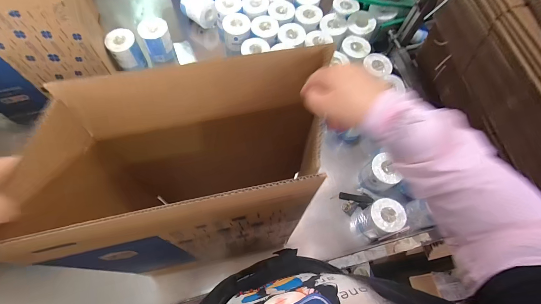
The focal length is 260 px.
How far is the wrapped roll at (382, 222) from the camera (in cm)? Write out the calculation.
Opposite edges: (350, 230), (405, 210)
Real span ≈ 18.1 cm
Span in the image = √((405 − 350)² + (230 − 210)²) = 59 px
Depth = focal length × real span / span in the image = 260 × 18.1 / 59 = 79.8 cm
